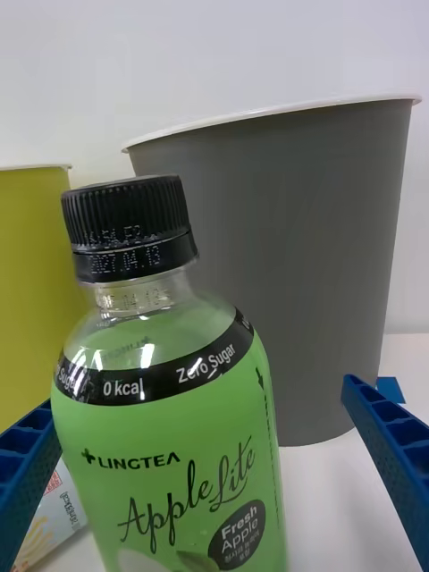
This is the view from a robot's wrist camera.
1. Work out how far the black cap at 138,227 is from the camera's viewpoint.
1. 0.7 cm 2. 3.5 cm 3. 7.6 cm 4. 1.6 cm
3. 7.6 cm
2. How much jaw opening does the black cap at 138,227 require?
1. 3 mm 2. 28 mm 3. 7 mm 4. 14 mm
2. 28 mm
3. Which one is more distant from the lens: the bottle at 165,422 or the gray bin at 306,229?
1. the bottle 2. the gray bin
2. the gray bin
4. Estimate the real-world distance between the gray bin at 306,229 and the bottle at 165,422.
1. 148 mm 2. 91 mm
1. 148 mm
